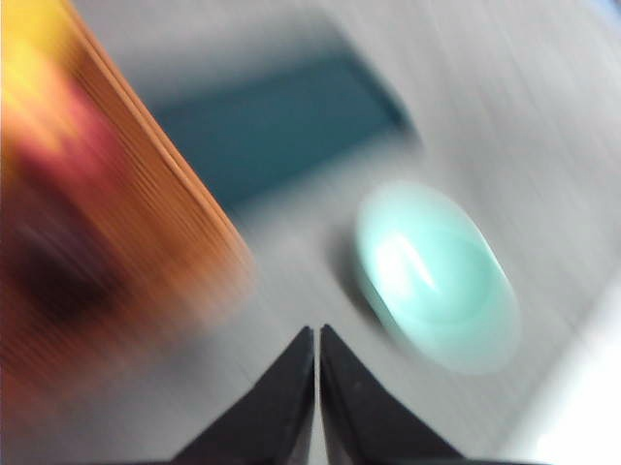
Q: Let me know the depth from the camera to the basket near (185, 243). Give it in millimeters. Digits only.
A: 343
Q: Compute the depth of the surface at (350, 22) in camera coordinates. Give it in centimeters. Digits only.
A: 62.3
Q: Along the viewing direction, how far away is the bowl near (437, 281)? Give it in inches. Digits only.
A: 16.6
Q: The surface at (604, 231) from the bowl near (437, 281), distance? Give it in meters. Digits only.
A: 0.264
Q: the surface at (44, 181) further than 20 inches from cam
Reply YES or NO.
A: NO
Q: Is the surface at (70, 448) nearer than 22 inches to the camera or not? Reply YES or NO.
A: YES
